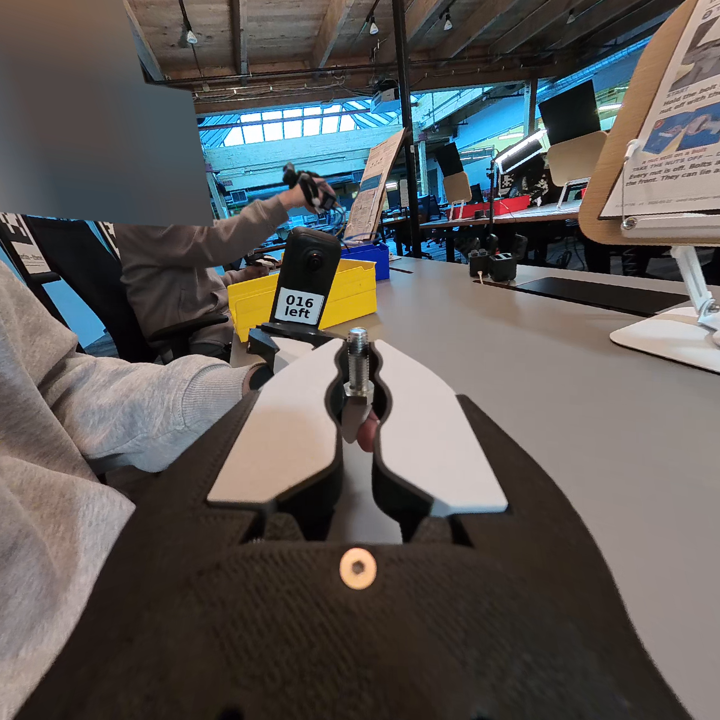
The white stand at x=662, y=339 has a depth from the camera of 35.7 centimeters.
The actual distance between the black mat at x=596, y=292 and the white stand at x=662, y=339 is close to 21.3 centimeters.
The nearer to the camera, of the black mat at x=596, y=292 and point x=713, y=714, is point x=713, y=714.
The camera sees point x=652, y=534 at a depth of 17.7 centimeters.
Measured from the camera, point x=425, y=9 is 406.0 centimeters away.
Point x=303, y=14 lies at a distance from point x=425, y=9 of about 165.2 centimeters.
